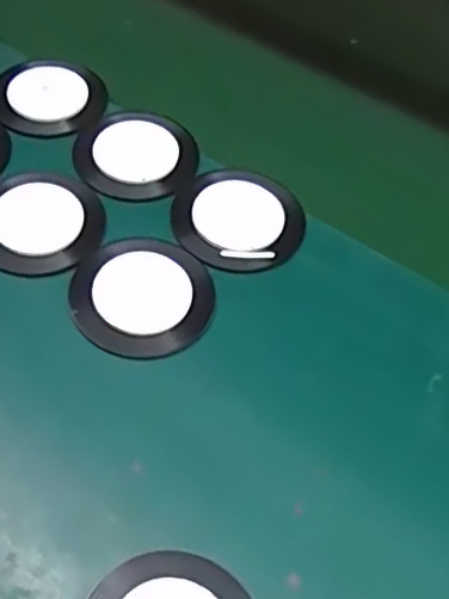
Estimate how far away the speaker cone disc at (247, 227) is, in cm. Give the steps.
Edge pixels: (170, 220), (306, 221)
True size ≈ 10.3 cm
Size in the image = √((306 − 170)² + (221 − 220)²) = 136 px
Focal length ≈ 730 px
Distance from the camera = focal length × true size / size in the image = 730 × 10.3 / 136 = 55.3 cm
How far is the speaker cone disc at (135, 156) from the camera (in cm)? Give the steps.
Edge pixels: (72, 156), (199, 156)
True size ≈ 10.3 cm
Size in the image = 199 − 72 = 127 px
Distance from the camera = focal length × true size / size in the image = 730 × 10.3 / 127 = 59.2 cm
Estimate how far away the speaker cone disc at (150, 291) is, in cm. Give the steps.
Edge pixels: (67, 296), (215, 296)
True size ≈ 10.5 cm
Size in the image = 215 − 67 = 148 px
Distance from the camera = focal length × true size / size in the image = 730 × 10.5 / 148 = 51.8 cm
